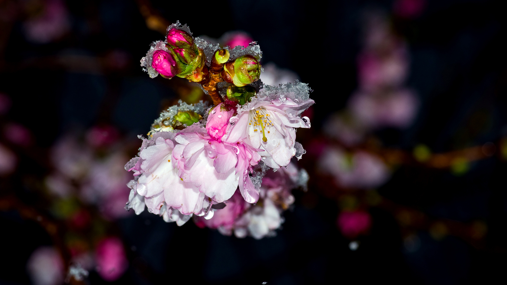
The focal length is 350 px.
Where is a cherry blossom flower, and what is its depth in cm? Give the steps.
Location: (260, 211)
Endpoints: (219, 231), (306, 175)
Apparent span = sqrt((306 - 219)^2 + (231 - 175)^2) = 103 px
Actual span: about 3.5 cm
Distance from the camera = focal length * actual span / apparent span = 350 * 3.5 / 103 = 11.9 cm
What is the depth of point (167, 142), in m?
0.09
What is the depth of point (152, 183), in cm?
9.9
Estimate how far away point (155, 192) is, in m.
0.10
